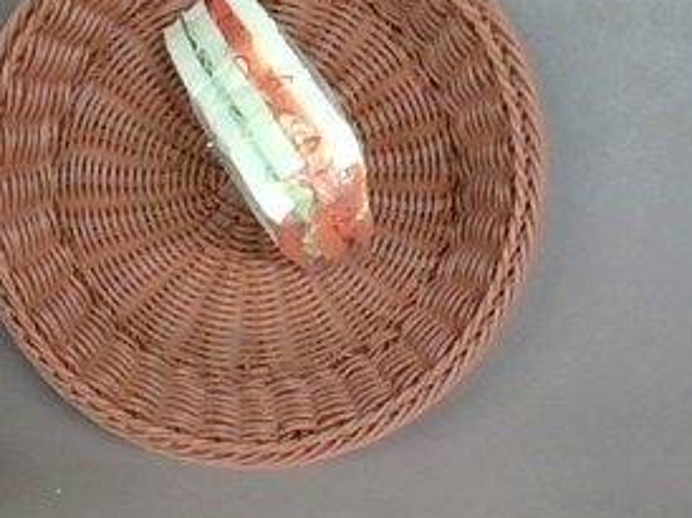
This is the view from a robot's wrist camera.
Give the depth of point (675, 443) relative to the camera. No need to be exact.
Looks like 60 cm.

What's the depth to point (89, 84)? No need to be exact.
53 cm, roughly.

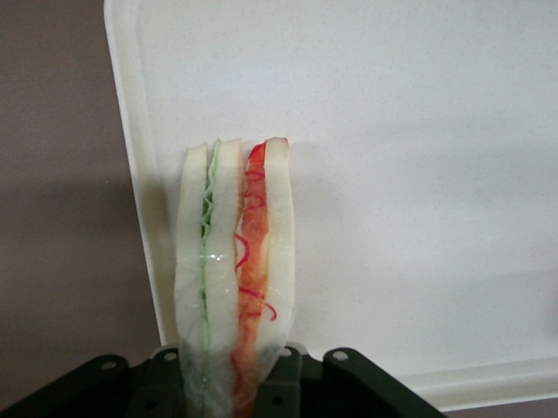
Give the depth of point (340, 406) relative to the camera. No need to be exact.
Looks like 10 cm.

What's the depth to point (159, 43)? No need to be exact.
17 cm, roughly.

